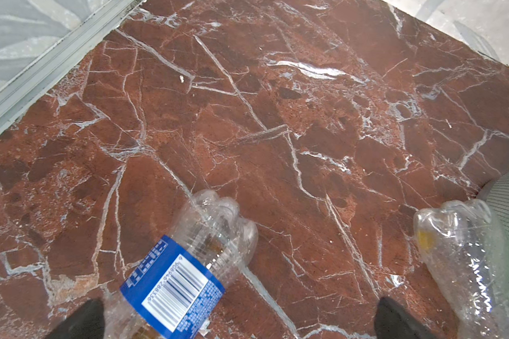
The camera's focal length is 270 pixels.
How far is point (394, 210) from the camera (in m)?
0.277
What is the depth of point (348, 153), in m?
0.295
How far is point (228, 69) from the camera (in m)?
0.314
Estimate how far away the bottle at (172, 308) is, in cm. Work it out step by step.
True size: about 5.4 cm
Edge pixels: (127, 279), (200, 327)
Size in pixels = sqrt((200 - 127)^2 + (327 - 279)^2) = 87 px
Distance from the camera = focal length * true size / size in pixels = 270 * 5.4 / 87 = 16.8 cm
